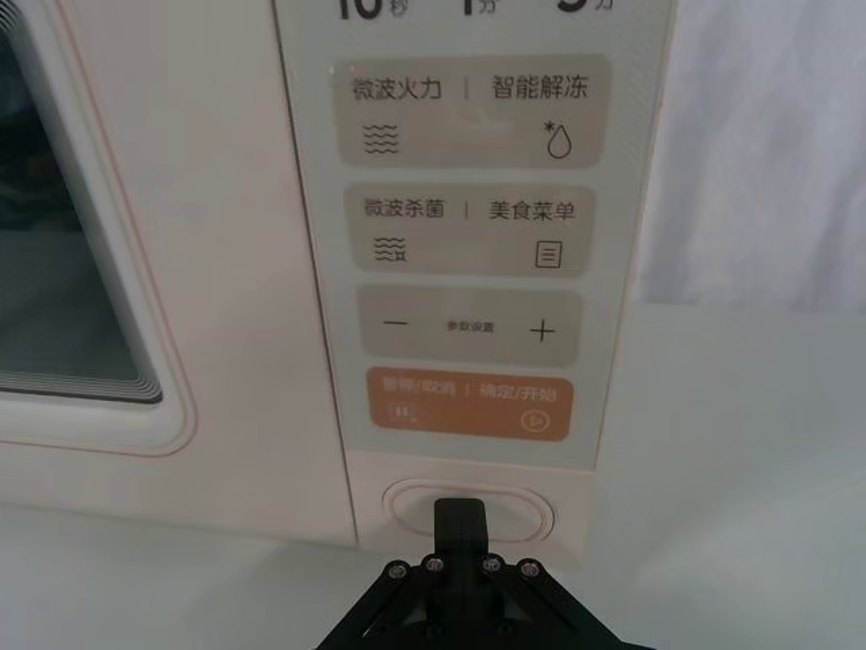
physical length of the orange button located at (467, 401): 5.9 centimeters
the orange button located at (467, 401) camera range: 15.3 centimeters
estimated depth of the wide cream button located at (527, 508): 17.4 centimeters
